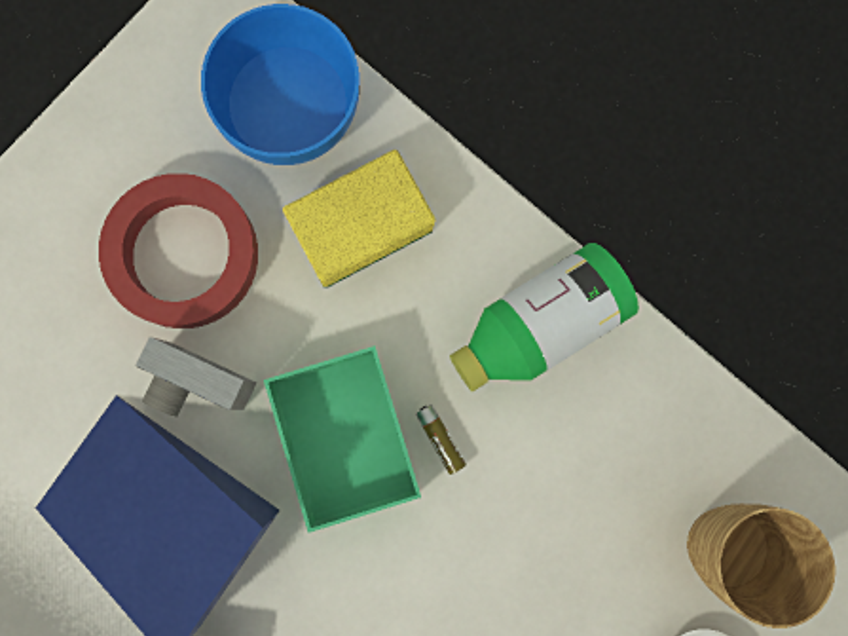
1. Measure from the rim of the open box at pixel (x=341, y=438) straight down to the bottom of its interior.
Roughly 3.2 cm.
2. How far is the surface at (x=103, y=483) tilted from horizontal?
Roughly 28°.
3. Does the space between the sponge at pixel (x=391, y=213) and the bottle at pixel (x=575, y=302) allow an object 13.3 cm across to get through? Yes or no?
No.
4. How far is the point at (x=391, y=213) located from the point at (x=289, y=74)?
Roughly 14.0 cm.
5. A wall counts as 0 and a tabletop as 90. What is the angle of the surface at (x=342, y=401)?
Roughly 90°.
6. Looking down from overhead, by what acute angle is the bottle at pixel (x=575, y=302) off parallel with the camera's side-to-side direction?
Roughly 32°.
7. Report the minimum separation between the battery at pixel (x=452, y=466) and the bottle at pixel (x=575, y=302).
Roughly 2.8 cm.
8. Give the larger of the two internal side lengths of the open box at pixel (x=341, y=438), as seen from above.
Roughly 10.3 cm.
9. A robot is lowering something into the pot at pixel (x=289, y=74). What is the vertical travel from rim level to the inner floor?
Roughly 4.2 cm.
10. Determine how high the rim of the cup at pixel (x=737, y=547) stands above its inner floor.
Roughly 6.8 cm.
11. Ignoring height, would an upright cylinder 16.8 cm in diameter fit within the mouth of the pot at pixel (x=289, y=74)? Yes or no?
No.
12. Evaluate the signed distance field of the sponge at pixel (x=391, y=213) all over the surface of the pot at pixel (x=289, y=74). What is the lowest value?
Roughly 2.2 cm.
